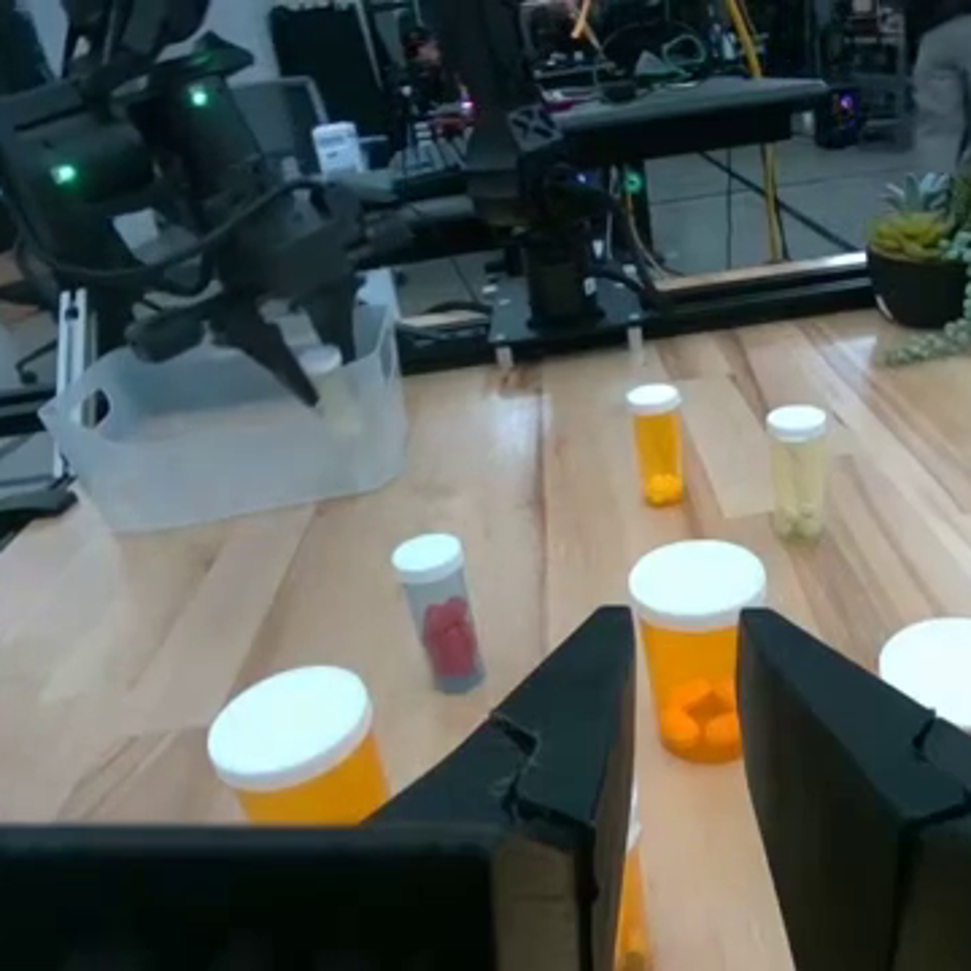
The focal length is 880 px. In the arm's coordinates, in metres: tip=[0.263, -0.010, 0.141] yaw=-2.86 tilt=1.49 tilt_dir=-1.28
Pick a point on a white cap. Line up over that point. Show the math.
White cap: pixel (289, 726)
Where the gripper would land: below the image
Offset right in the image ~ -0.114 m
Offset up in the image ~ 0.104 m
Image right, in the arm's axes = (cos(yaw), sin(yaw)) = (cos(-2.86), sin(-2.86)) = (-0.961, -0.278)
Image up, in the arm's axes = (-sin(yaw), cos(yaw)) = (0.278, -0.961)
Move = offset right * image right + offset up * image up = -0.114 * (-0.961, -0.278) + 0.104 * (0.278, -0.961) = (0.138, -0.068) m
New position = tip + move = (0.263, -0.010) + (0.138, -0.068) = (0.401, -0.078) m
Distance to move = sqrt(0.138**2 + (-0.068)**2) = 0.154 m
Lined up already (within 0.02 m)? 0.154 >= 0.02, so no
